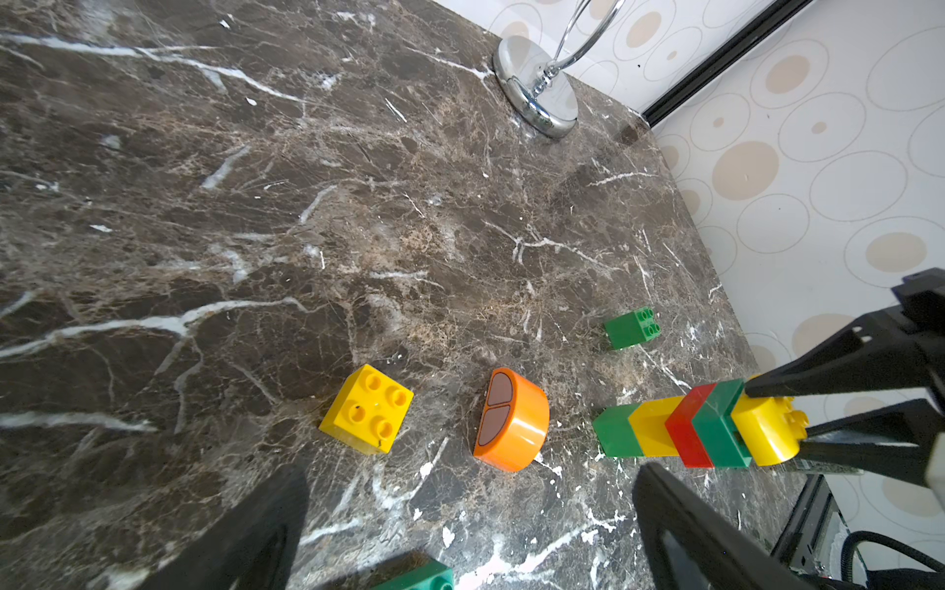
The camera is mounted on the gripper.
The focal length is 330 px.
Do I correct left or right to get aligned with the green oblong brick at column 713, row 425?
From the hand's current position, the green oblong brick at column 713, row 425 is to the right.
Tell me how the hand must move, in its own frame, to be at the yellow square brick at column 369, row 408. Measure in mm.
In the tool frame, the offset from the fingertips to the yellow square brick at column 369, row 408 is 50mm to the left, 35mm down and 63mm forward.
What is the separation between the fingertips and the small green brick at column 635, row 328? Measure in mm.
The straight-line distance between the gripper tips and the small green brick at column 635, row 328 is 307mm.
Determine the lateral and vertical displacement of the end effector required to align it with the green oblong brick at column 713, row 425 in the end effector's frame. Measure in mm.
To center the green oblong brick at column 713, row 425 on the tool axis, the gripper moves 162mm to the right and 82mm down.
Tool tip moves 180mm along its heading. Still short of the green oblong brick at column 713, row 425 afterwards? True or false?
false
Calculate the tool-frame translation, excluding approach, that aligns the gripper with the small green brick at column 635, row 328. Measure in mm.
Aligning the claw with the small green brick at column 635, row 328 in gripper coordinates takes 176mm to the right and 97mm down.
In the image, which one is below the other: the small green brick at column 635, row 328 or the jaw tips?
The jaw tips appear below the small green brick at column 635, row 328 in the image.
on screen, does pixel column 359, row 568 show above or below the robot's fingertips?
Pixel column 359, row 568 appears below the robot's fingertips in the frame.
